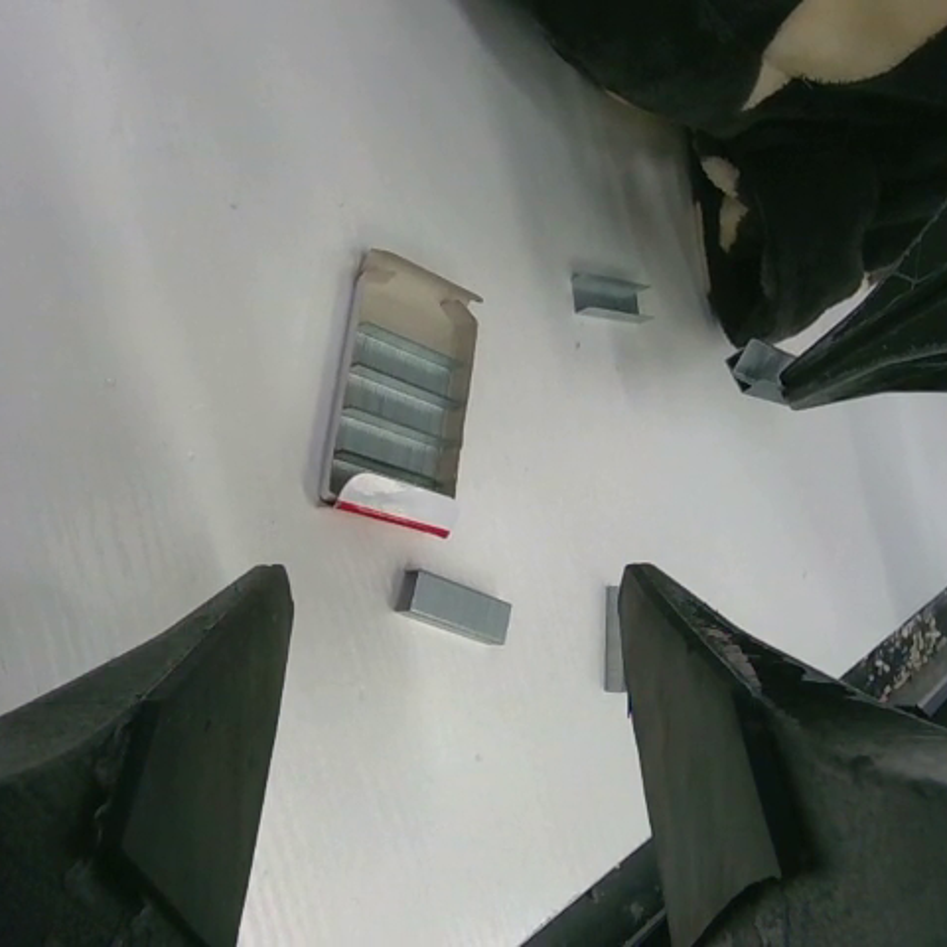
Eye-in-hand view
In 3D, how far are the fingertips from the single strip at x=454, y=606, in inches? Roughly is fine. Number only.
4
